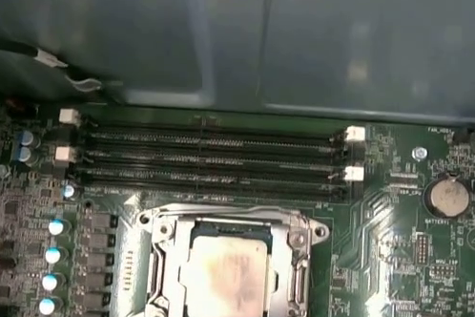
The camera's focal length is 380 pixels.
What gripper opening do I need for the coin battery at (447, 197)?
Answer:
2.2 centimeters
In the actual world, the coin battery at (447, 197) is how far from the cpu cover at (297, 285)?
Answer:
9.1 centimeters
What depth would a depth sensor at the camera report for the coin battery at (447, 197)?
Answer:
19.6 centimeters
